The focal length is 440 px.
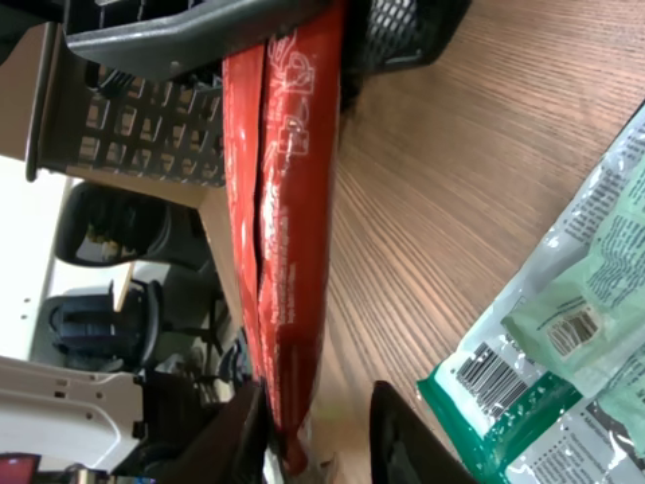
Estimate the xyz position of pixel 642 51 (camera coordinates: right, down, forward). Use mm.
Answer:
(171, -102, 232)

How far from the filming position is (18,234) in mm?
2333

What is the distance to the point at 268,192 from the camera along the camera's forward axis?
0.070 m

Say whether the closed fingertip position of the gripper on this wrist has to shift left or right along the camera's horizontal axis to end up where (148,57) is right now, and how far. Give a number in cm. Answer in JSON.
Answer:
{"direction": "left", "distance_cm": 2.8}

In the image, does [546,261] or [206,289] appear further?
[206,289]

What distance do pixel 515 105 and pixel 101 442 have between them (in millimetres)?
389

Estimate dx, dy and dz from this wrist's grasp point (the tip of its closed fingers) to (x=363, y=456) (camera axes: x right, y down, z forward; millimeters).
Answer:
(35, 141, 261)

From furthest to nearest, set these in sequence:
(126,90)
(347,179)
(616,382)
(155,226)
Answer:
(155,226)
(347,179)
(126,90)
(616,382)

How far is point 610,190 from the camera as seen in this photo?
220 millimetres

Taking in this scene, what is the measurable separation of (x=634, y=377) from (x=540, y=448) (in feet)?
0.237

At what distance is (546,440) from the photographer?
0.224 metres

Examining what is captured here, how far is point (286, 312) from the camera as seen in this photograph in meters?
0.076

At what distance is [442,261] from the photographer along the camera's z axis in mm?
323

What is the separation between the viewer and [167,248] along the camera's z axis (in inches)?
61.55

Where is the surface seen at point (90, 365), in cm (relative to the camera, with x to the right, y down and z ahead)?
(-127.7, 67.7, 237.1)

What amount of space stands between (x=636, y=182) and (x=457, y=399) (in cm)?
16.0

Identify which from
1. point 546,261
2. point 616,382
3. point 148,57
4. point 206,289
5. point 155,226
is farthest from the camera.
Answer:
point 206,289

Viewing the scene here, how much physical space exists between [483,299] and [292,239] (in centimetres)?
24.6

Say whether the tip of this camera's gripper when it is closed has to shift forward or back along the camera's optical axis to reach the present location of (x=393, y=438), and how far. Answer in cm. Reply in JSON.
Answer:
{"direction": "back", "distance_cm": 2.6}

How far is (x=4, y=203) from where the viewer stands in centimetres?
223.0

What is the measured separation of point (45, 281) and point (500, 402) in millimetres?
2863

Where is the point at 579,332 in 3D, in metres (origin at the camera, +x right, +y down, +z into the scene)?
(0.118, 0.042, 0.200)

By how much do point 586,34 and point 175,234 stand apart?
1439mm

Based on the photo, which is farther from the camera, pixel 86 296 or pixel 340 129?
pixel 86 296

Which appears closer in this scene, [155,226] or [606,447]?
[606,447]

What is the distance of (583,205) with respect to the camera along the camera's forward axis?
0.228 m

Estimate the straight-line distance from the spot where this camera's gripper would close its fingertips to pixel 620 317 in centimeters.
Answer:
15.9
